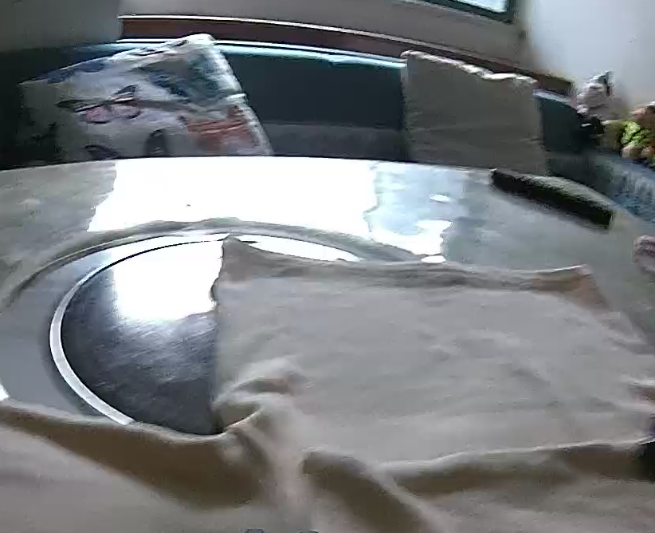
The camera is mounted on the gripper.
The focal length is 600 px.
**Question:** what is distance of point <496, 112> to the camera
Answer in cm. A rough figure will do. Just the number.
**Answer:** 215

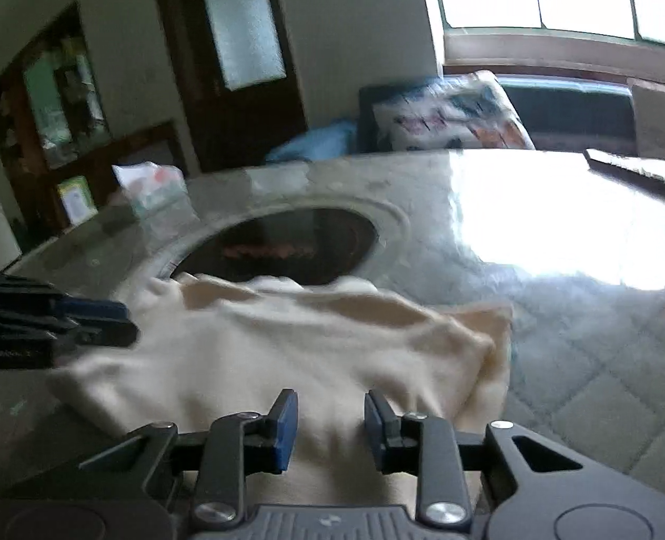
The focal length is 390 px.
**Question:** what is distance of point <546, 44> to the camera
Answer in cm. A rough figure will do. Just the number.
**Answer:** 190

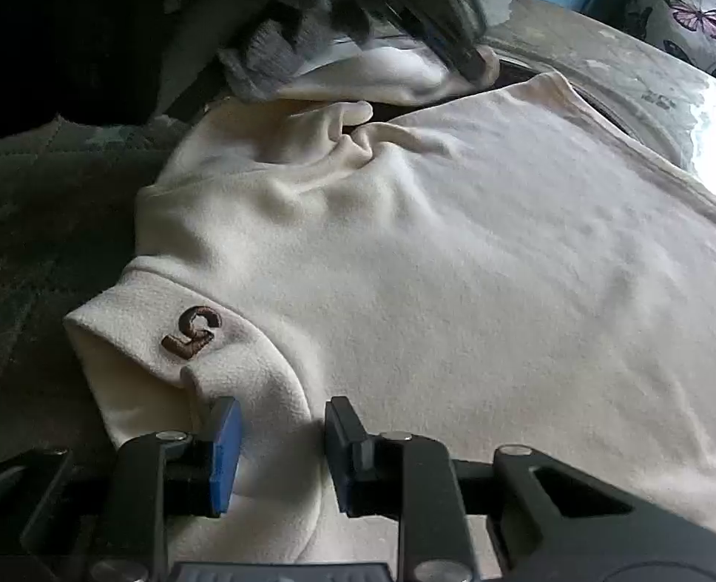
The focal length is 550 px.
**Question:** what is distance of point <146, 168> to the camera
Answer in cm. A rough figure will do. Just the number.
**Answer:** 28

